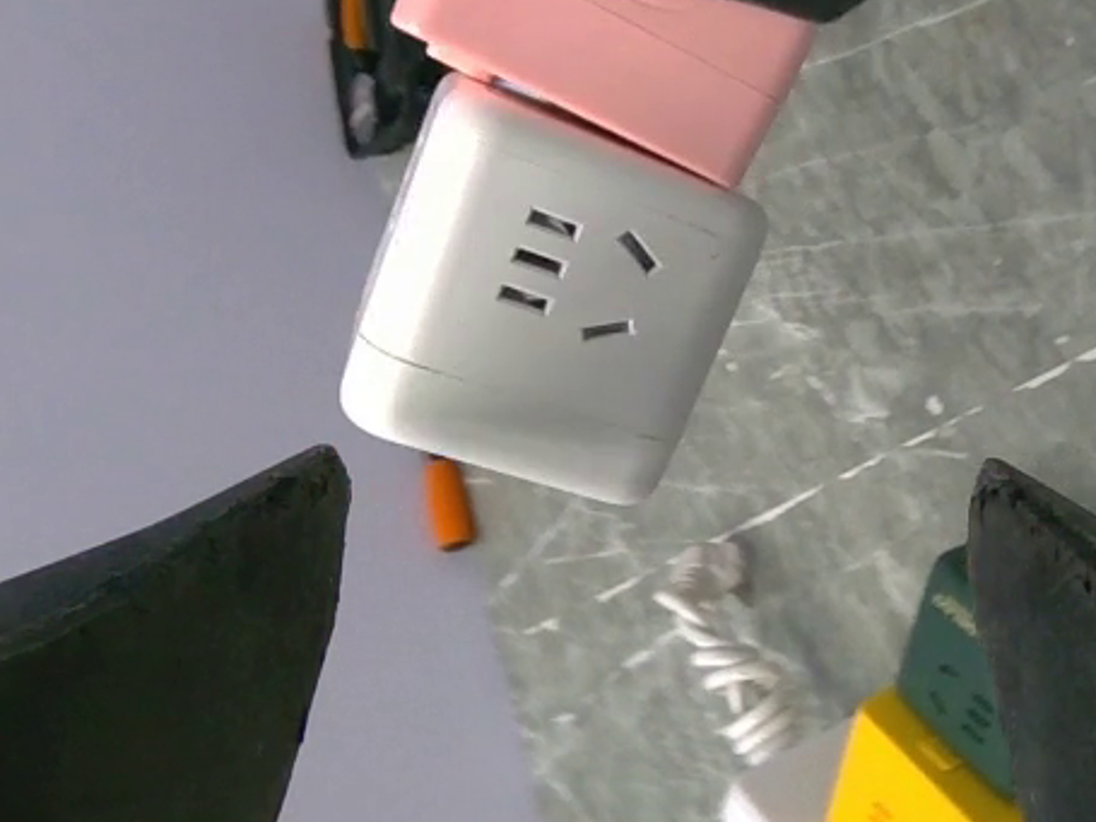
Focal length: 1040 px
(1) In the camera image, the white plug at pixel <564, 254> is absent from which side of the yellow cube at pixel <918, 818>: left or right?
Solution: Right
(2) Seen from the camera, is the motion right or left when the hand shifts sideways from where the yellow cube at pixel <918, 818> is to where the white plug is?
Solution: Left
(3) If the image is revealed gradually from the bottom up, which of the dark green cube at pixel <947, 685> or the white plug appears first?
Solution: The dark green cube
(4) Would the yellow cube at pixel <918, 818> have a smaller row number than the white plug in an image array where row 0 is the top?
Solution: No
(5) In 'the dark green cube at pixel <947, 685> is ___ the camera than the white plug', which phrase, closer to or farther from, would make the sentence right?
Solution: Farther from
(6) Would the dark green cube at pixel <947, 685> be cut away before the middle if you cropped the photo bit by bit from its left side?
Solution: No
